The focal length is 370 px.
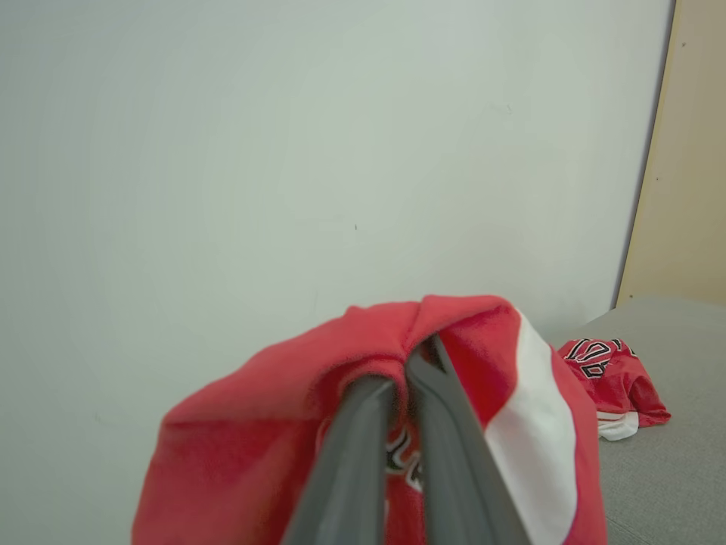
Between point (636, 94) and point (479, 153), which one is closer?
point (479, 153)

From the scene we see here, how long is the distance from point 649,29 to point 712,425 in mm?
1440

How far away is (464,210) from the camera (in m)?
0.833

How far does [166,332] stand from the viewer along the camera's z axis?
0.516 metres

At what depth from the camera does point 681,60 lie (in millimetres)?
1187

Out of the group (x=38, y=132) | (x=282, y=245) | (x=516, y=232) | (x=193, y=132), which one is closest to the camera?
(x=38, y=132)

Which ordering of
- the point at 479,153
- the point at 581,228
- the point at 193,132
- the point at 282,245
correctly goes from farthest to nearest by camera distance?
1. the point at 581,228
2. the point at 479,153
3. the point at 282,245
4. the point at 193,132

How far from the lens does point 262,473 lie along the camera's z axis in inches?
3.54

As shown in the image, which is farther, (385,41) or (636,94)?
(636,94)

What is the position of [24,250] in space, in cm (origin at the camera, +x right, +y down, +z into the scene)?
(-36.7, -2.4, 41.5)

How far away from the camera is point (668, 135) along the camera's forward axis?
49.59 inches

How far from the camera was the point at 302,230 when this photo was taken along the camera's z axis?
60.8 cm

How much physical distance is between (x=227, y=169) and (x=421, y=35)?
0.430 m

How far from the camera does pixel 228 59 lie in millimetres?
497

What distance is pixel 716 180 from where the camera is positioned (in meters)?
1.178

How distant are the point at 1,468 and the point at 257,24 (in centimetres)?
63.6

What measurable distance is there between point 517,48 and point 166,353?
932 millimetres

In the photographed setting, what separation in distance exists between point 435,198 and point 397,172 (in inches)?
4.66

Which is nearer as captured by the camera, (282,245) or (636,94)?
(282,245)

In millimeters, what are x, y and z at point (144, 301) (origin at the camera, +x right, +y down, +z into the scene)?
(-282, 38, 493)

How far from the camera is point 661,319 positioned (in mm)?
802

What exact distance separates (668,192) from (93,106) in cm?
170.6

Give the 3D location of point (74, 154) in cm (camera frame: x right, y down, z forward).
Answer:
(-31.8, -13.1, 42.6)
